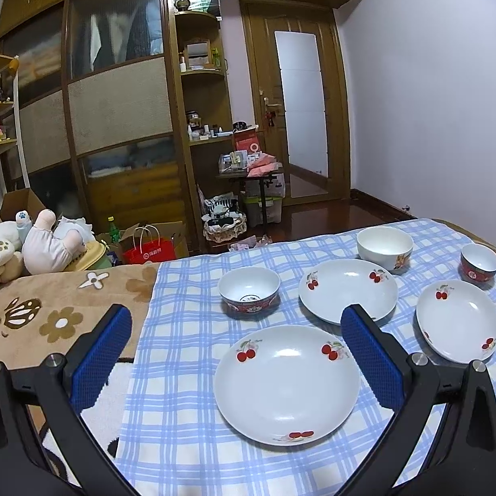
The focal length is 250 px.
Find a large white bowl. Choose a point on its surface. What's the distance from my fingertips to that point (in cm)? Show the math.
Where the fingertips would meet: pixel (236, 299), depth ≈ 13.1 cm
Large white bowl: pixel (248, 289), depth ≈ 48.5 cm
Forward = object depth − fingertip depth = 48.5 − 13.1 = 35.4 cm
Right of the fingertips ≈ 2.2 cm
Down from the fingertips ≈ 7.4 cm
Straight-line distance = √(forward² + right² + down²) = √(35.4² + 2.2² + 7.4²) = 36.2 cm
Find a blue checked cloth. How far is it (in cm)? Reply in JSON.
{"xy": [187, 420], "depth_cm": 24.3}
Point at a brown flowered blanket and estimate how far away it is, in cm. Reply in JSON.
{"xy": [35, 316], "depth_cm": 43.1}
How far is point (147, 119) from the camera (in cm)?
126.9
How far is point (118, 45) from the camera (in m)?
1.070
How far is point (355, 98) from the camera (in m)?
1.864
